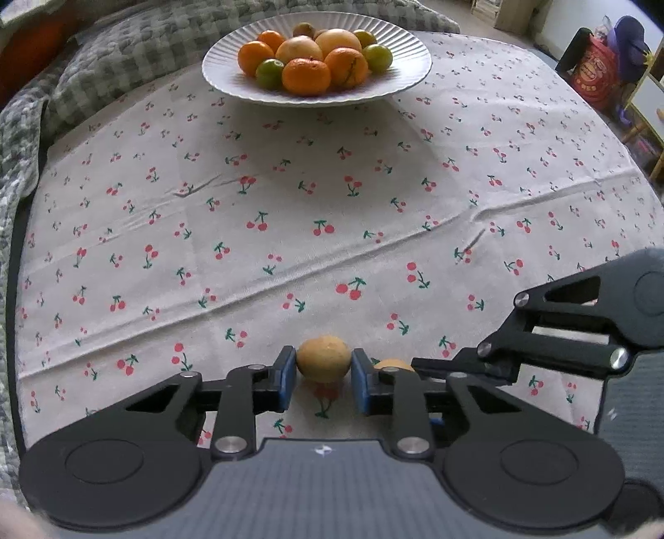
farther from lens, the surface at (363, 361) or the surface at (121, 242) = the surface at (121, 242)
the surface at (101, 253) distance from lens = 19.6cm
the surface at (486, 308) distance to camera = 17.9cm
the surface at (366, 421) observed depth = 15.7cm
